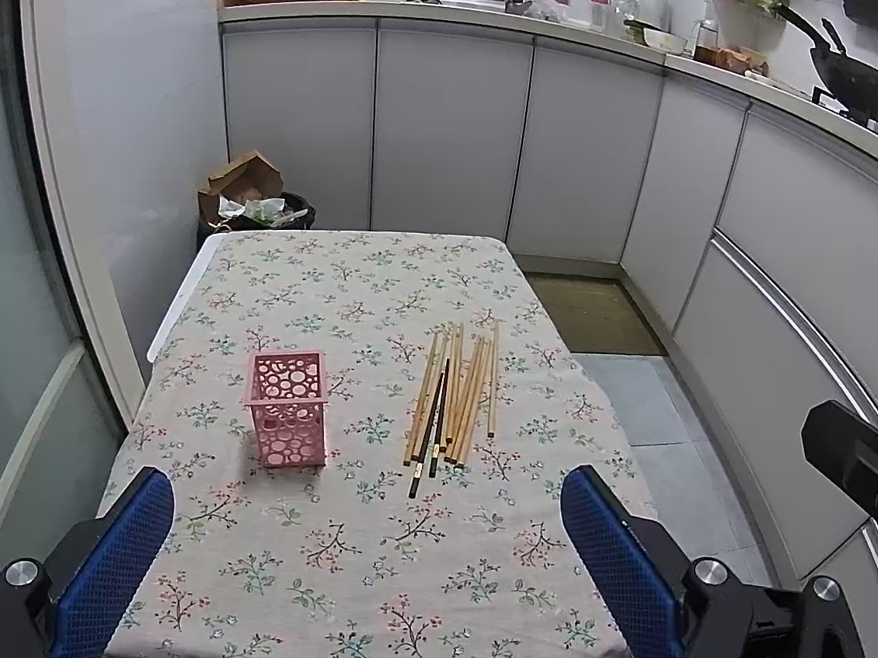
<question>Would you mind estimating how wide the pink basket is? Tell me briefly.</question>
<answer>7.0 cm, roughly.</answer>
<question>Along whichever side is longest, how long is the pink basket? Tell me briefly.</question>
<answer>12.0 cm, roughly.</answer>
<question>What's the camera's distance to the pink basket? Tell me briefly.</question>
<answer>43.0 cm.</answer>
